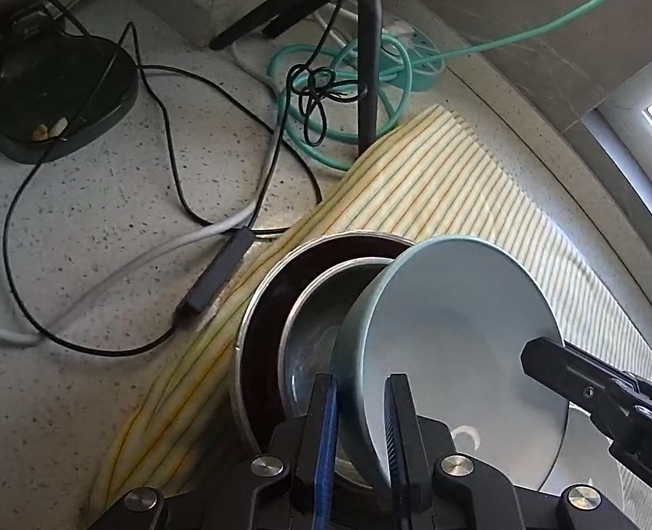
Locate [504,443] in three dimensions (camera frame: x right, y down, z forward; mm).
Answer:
(79, 80, 161)

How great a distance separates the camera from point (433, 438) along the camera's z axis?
90mm

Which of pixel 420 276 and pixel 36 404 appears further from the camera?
pixel 36 404

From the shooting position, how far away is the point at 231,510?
0.064m

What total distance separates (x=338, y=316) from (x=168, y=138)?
0.192 m

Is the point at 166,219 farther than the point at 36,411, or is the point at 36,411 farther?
the point at 166,219

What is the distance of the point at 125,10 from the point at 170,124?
173 mm

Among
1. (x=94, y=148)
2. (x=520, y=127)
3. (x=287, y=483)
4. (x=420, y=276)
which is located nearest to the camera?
(x=287, y=483)

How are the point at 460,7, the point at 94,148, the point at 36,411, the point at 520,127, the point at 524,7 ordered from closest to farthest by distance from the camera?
the point at 36,411 < the point at 94,148 < the point at 524,7 < the point at 460,7 < the point at 520,127

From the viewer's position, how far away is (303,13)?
1.069 feet

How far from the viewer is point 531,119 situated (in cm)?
49.0

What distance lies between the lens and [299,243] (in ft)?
0.878

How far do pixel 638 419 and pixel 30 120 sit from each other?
14.92 inches

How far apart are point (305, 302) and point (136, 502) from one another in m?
0.117

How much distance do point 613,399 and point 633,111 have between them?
0.601 meters

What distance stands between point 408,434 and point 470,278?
3.78 inches

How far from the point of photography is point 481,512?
0.196ft

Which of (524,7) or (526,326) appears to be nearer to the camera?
(526,326)

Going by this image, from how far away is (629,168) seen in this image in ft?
1.590

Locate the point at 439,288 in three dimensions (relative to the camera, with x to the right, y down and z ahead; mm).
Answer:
(47, 10, 166)

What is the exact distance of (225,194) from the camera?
0.295 metres

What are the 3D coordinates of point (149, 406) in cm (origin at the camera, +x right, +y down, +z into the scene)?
(-9.2, 7.1, 19.1)

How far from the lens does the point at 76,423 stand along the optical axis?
0.636 feet
